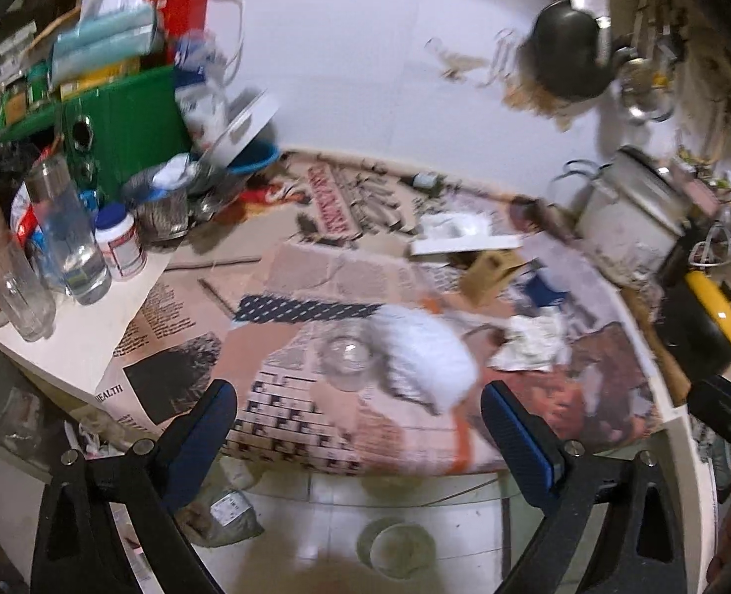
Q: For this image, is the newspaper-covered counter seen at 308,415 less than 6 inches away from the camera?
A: No.
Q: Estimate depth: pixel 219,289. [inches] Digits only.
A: 13.2
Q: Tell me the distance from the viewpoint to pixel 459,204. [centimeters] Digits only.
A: 61.1
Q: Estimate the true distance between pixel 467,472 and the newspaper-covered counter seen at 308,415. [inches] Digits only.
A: 6.5
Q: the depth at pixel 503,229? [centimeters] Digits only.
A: 57.1
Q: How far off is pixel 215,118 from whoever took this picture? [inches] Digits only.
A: 15.1
